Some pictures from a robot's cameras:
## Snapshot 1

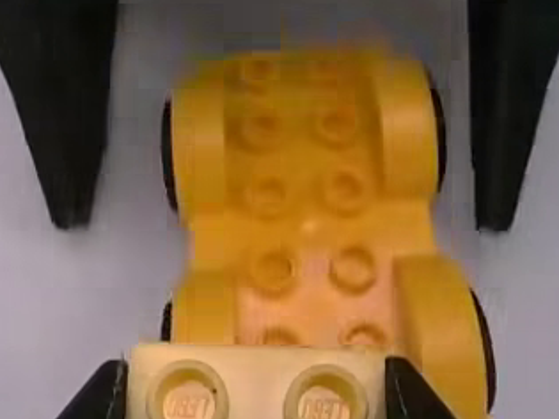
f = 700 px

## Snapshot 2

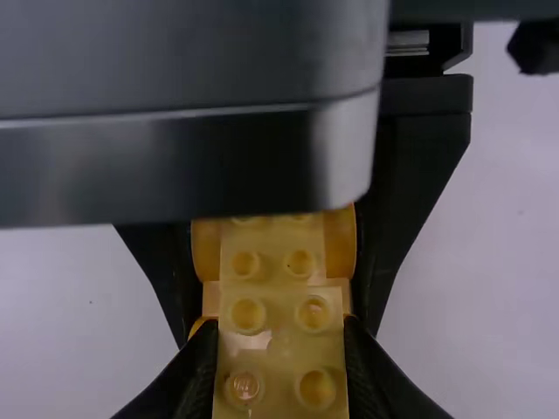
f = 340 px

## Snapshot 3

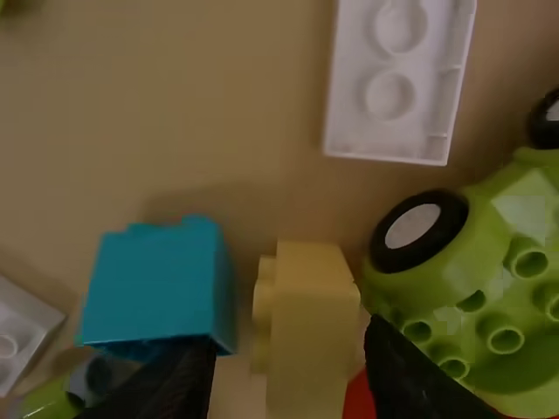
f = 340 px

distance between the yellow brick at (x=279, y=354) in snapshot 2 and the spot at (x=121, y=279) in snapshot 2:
86 mm.
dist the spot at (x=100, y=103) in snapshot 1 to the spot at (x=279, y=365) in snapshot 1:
101 mm.
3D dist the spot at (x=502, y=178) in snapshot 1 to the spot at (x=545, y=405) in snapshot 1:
50 mm.
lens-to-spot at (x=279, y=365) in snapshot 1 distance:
88 mm.
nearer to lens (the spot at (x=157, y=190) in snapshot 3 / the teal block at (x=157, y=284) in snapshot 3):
The teal block at (x=157, y=284) in snapshot 3.
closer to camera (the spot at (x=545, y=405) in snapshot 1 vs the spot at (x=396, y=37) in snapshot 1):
The spot at (x=545, y=405) in snapshot 1.
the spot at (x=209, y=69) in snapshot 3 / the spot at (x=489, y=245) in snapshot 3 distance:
85 mm.
